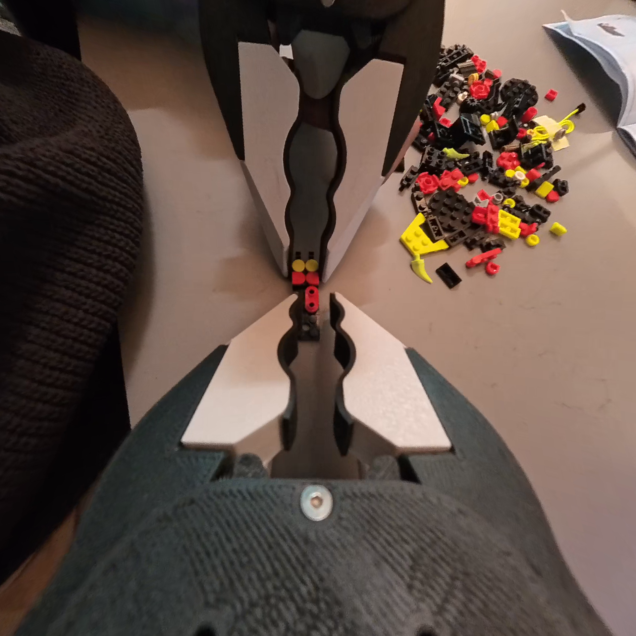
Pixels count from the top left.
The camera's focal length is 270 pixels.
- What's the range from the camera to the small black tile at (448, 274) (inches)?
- 6.9 in.
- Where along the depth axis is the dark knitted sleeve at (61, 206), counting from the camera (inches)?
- 4.3 in.
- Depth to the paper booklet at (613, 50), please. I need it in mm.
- 223 mm.
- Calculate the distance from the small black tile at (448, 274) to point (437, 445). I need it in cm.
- 14.0 cm.
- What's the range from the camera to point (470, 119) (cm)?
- 20.8 cm.
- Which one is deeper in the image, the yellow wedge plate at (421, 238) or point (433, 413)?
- The yellow wedge plate at (421, 238).
